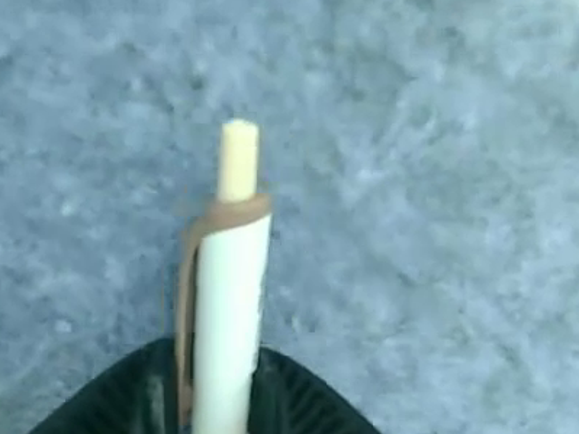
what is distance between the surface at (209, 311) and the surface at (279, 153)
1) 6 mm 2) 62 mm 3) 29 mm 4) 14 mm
3) 29 mm
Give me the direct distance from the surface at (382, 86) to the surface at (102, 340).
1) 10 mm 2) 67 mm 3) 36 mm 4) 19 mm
2) 67 mm
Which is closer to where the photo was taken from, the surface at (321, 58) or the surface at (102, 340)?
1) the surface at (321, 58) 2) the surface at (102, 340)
1) the surface at (321, 58)
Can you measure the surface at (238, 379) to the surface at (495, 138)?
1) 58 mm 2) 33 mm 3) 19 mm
1) 58 mm
